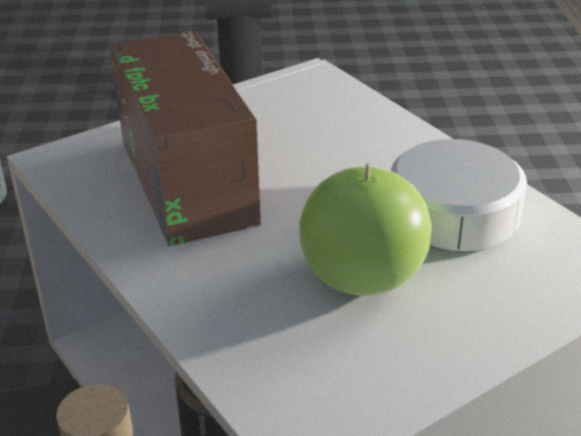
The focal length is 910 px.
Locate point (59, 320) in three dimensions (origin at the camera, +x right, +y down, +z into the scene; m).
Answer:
(-0.188, 0.083, 0.741)

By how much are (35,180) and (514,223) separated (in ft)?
1.060

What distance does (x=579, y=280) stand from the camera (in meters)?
0.534

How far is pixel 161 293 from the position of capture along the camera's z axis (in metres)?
0.529

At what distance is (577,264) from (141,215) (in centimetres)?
27.6

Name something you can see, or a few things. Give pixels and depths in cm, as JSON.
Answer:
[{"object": "box", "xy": [188, 137], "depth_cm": 52.6}]

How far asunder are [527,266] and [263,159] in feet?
0.671

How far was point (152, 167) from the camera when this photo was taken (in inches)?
21.85

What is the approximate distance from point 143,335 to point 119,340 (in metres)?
0.019

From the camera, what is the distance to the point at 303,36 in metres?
1.244

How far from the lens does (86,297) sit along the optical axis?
74.5 centimetres

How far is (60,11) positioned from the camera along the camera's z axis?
1.319m

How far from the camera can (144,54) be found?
605mm

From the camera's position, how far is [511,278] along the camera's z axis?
53.7 centimetres

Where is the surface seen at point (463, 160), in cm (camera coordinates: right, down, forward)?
(11.1, -3.7, 57.7)
